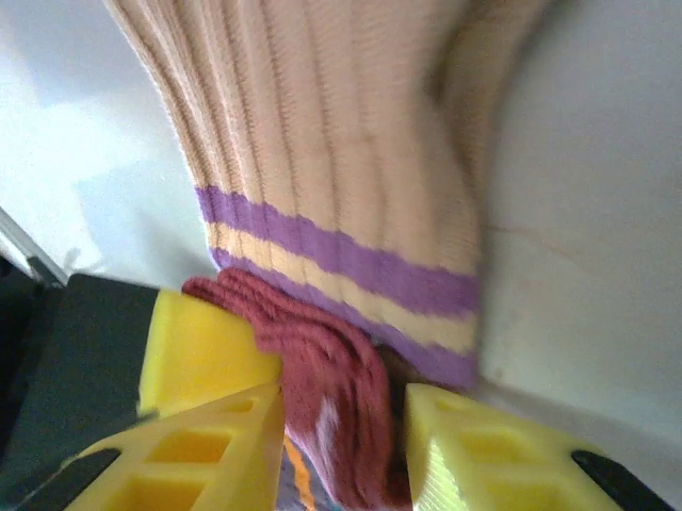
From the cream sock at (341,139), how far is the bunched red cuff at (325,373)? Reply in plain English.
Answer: Looks like 2.1 in.
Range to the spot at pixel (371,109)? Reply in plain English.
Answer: Roughly 2.9 in from the viewpoint.
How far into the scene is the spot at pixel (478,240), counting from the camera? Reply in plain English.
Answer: Roughly 3.0 in from the viewpoint.
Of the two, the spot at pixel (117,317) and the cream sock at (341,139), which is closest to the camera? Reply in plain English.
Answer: The cream sock at (341,139) is closest.
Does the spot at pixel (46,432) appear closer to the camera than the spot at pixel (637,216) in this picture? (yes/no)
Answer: no
